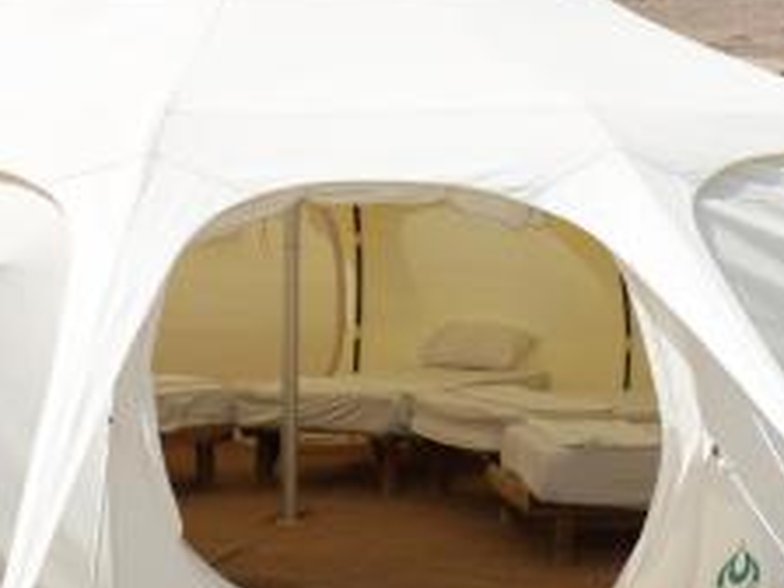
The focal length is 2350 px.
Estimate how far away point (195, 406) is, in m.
10.531
